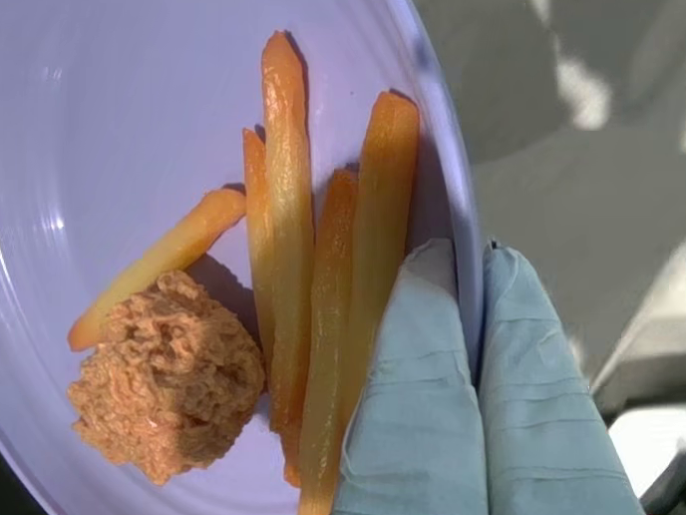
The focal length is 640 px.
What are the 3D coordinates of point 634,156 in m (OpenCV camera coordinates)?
(0.128, -0.044, 0.274)

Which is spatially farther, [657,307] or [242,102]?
[657,307]

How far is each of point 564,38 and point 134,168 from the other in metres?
0.197

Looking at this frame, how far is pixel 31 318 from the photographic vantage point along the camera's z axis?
21.6 centimetres

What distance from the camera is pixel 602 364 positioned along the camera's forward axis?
289 mm

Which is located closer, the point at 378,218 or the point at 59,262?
the point at 378,218

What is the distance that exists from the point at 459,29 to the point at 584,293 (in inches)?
5.47

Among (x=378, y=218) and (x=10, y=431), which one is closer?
(x=378, y=218)

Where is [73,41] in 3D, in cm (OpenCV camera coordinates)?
(-7.4, -6.0, 18.9)

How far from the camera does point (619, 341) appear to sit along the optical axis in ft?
0.934

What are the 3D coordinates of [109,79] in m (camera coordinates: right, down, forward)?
(-0.065, -0.049, 0.188)

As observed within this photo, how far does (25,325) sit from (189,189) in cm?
8.0

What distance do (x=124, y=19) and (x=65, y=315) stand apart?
9.4 centimetres

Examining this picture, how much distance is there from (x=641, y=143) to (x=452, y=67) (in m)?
0.097

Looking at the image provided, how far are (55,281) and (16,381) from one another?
0.112 feet

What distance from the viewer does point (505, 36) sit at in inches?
11.73

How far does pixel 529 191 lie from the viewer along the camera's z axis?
0.983ft

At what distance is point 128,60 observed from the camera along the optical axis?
0.183 m

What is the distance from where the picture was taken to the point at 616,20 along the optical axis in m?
0.272

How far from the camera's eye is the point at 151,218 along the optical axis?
0.193 metres

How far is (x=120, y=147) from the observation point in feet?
0.634
